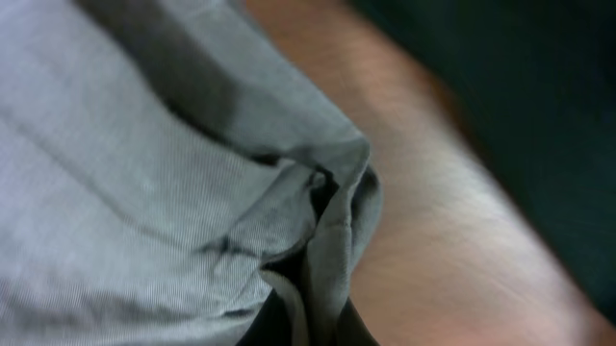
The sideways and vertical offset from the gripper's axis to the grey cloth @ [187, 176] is 3.4cm left and 3.3cm up.
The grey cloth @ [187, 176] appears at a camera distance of 9.0cm.
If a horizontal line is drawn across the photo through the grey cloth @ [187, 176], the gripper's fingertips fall below it.
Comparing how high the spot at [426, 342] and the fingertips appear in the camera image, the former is lower.
